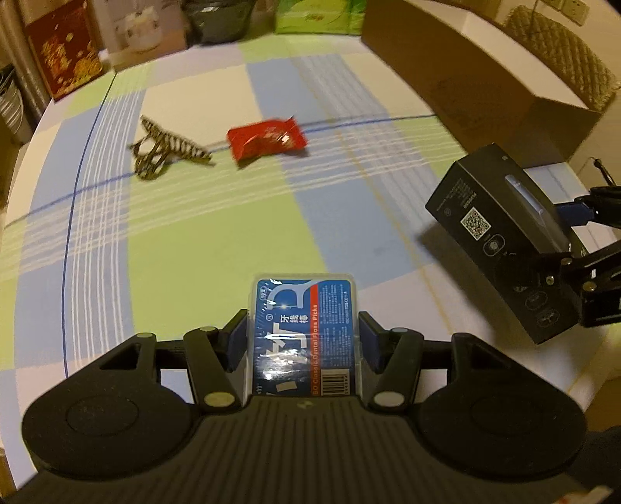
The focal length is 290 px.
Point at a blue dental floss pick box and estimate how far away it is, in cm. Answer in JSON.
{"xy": [305, 330], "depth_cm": 13.1}
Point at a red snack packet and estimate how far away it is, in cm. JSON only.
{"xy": [266, 138], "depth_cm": 24.9}
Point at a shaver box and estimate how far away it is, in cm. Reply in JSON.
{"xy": [501, 240], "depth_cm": 14.0}
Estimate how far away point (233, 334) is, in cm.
11.2
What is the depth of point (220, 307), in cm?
19.1
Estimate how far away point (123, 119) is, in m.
0.288
